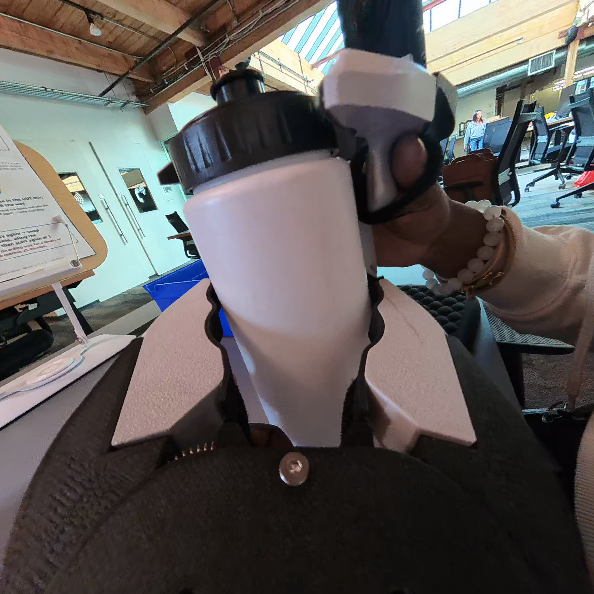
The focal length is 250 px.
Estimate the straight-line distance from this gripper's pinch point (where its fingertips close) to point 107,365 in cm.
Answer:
42.6

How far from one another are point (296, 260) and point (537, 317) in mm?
237

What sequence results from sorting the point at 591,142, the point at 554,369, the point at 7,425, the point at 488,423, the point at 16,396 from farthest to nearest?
the point at 591,142
the point at 554,369
the point at 16,396
the point at 7,425
the point at 488,423

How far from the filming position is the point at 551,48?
4.69 m

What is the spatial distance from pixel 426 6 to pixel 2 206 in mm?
7381

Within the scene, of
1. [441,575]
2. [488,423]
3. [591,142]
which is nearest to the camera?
[441,575]

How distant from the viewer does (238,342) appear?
117 mm

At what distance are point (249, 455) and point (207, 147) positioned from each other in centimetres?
8.7

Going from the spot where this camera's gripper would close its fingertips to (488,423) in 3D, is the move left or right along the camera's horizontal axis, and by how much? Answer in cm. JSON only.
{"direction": "right", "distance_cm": 4.7}

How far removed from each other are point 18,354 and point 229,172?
2007mm

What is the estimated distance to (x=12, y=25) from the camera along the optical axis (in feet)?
9.52

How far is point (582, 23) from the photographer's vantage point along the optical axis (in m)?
4.39

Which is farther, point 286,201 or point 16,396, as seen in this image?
point 16,396

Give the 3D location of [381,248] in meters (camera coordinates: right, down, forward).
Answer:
(0.061, -0.035, 0.178)

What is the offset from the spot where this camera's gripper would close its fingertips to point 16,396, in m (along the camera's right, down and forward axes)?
(-0.428, 0.161, 0.237)

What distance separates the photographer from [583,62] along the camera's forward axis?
4.69 meters

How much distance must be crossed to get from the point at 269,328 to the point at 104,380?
53 mm

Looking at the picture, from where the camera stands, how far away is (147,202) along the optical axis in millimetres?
4844

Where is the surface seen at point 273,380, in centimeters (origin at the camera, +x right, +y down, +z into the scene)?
(-1.0, 3.8, 11.2)

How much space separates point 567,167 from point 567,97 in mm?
2798

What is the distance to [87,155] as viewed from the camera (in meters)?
4.02

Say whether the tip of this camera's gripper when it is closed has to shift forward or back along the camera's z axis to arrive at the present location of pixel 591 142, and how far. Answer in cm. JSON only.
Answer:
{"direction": "forward", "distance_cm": 217.0}

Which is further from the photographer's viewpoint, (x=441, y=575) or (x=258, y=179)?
(x=258, y=179)

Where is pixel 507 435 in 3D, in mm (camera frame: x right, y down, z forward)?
(49, 32, 58)

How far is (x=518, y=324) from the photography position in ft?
0.74

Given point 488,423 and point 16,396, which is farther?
point 16,396

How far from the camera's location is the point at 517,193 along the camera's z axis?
75.02 inches
